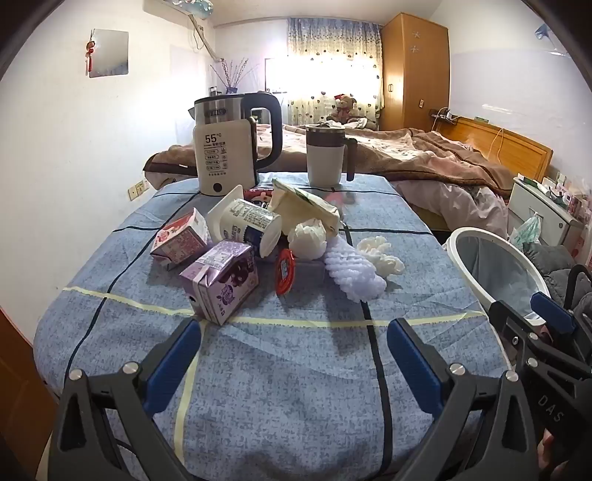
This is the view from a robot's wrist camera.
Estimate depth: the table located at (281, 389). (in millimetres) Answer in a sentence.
The table located at (281, 389) sits about 152 millimeters away.
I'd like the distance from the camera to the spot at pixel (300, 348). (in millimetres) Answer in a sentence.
That's 183 millimeters.
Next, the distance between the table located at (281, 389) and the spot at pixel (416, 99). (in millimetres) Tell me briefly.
Estimated: 2583 millimeters.
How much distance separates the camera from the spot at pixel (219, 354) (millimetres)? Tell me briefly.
Around 174 millimeters.
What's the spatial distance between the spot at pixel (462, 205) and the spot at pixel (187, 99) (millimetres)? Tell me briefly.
Around 2538 millimeters.
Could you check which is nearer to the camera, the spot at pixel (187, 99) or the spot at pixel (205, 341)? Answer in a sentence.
The spot at pixel (205, 341) is closer.
